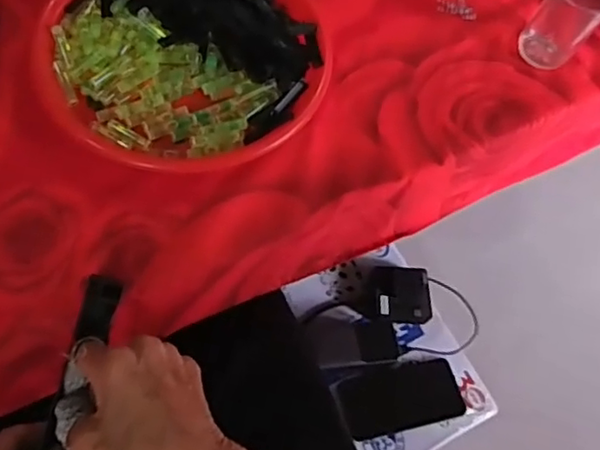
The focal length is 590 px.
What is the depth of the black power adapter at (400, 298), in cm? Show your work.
Edge pixels: (373, 294), (430, 294)
Actual size parallel to the image plane ~ 7.9 cm
Size in the image = 430 - 373 = 57 px
Depth = focal length * actual size / size in the image = 590 * 7.9 / 57 = 81.8 cm
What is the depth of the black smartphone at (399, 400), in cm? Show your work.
Edge pixels: (340, 412), (456, 379)
Actual size parallel to the image plane ~ 15.5 cm
Size in the image = sqrt((456 - 340)**2 + (412 - 379)**2) = 121 px
Depth = focal length * actual size / size in the image = 590 * 15.5 / 121 = 75.6 cm
